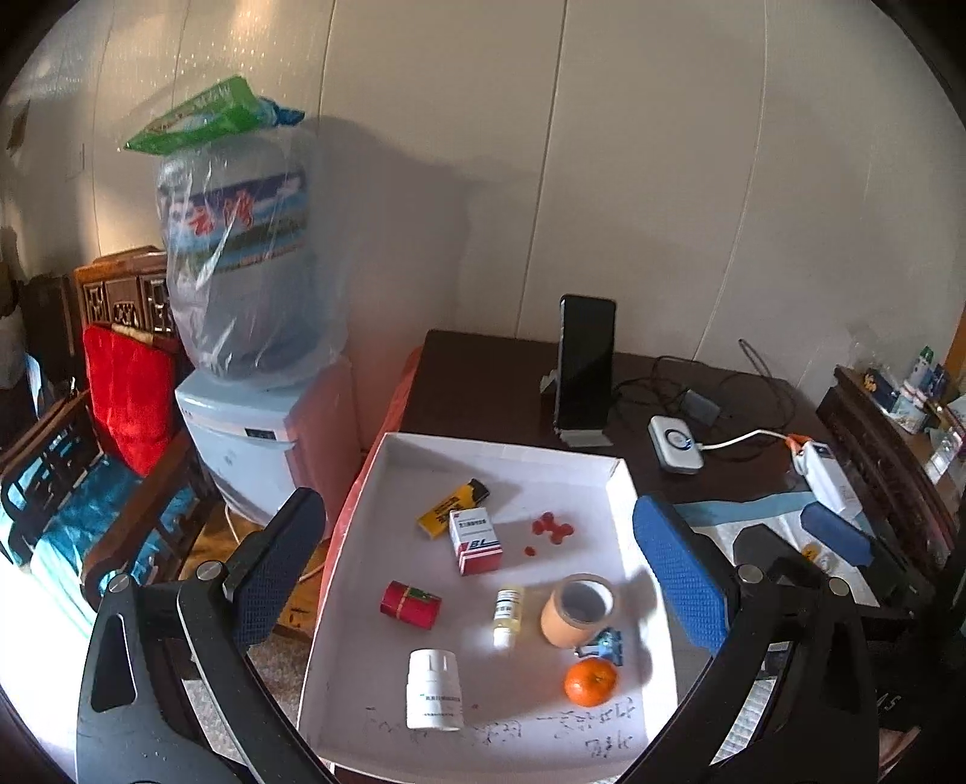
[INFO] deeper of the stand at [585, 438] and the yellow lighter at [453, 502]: stand
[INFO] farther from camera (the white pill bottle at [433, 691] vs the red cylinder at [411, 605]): red cylinder
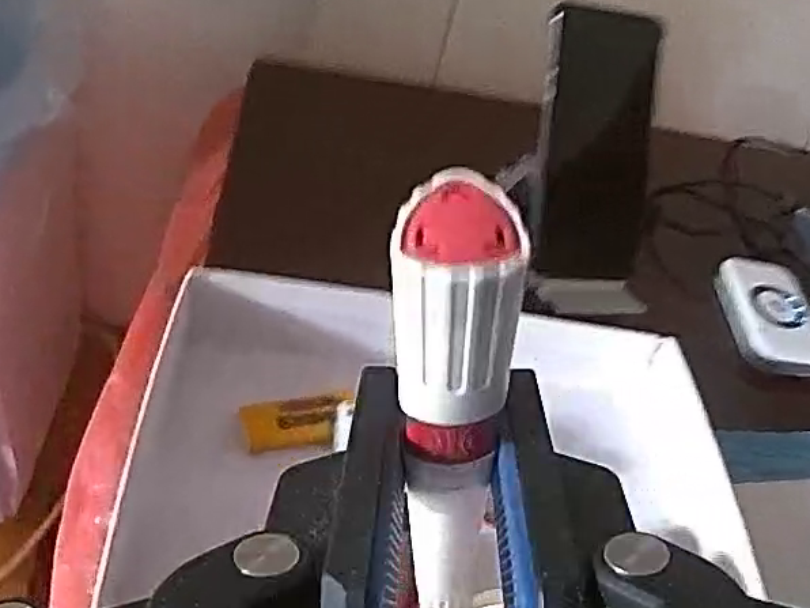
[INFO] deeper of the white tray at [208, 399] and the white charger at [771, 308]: white charger
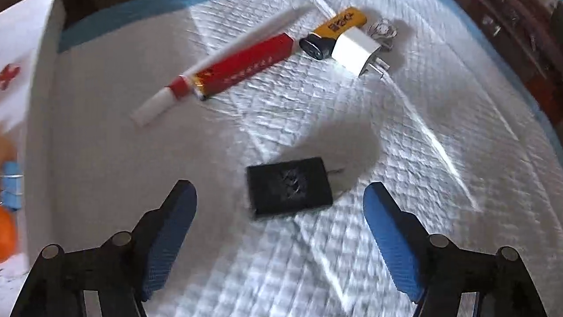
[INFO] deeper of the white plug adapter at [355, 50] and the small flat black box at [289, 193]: white plug adapter
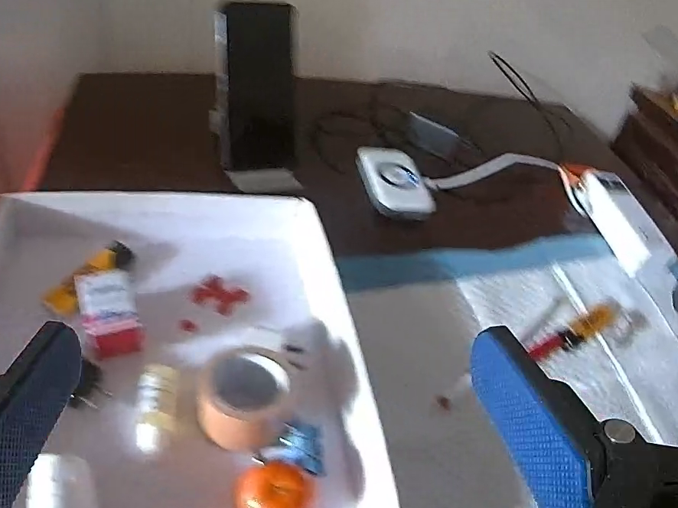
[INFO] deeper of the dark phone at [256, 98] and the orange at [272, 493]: dark phone
